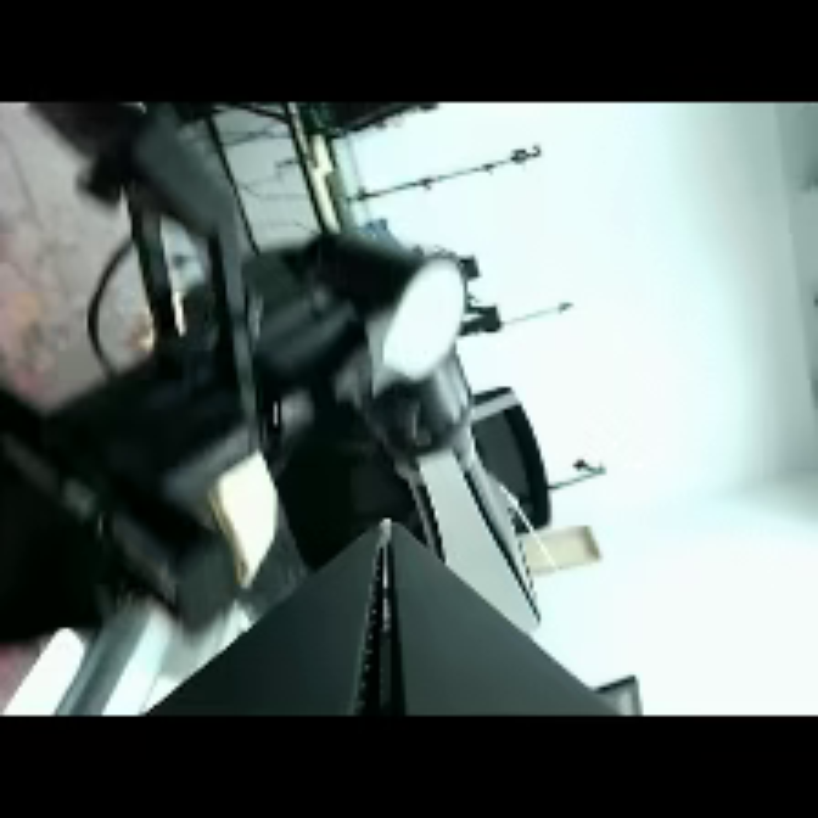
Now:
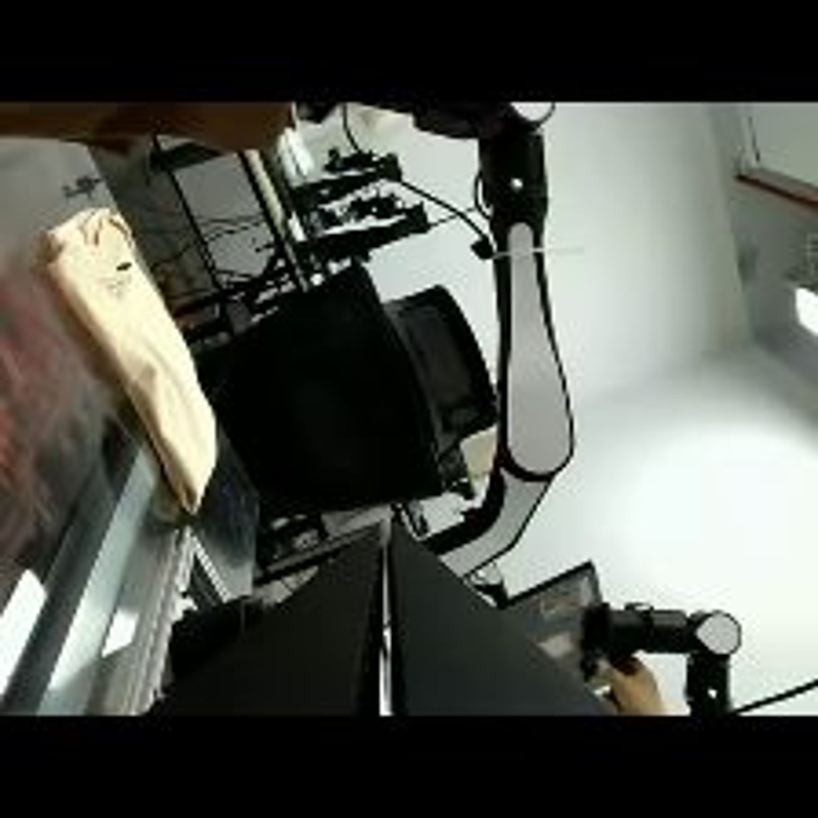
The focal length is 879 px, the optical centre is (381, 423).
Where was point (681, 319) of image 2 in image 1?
[748, 438]
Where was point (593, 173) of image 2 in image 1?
[667, 286]
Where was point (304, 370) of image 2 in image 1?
[365, 455]
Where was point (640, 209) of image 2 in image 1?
[713, 325]
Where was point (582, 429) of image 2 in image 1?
[638, 539]
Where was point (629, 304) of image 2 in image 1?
[696, 418]
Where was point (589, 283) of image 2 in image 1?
[656, 393]
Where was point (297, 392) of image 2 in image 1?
[356, 476]
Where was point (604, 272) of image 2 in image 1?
[672, 383]
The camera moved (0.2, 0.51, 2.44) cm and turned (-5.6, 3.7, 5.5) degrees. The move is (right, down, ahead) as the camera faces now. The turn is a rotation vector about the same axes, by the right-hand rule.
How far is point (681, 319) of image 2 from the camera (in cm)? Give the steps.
Same point in image 1: (748, 438)
Lens distortion: small
Corrected for the turn = (748, 438) rotated by (5.6, -3.7, -5.5) degrees = (680, 321)
Parallax in y = 321 − 319 = 2 px, too small to triangulate
Depth by eye ≈ 531.3 cm
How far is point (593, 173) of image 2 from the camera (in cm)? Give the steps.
Same point in image 1: (667, 286)
Lens distortion: small
Corrected for the turn = (667, 286) rotated by (5.6, -3.7, -5.5) degrees = (592, 175)
Parallax in y = 175 − 173 = 2 px, too small to triangulate
Depth by eye ≈ 487.9 cm
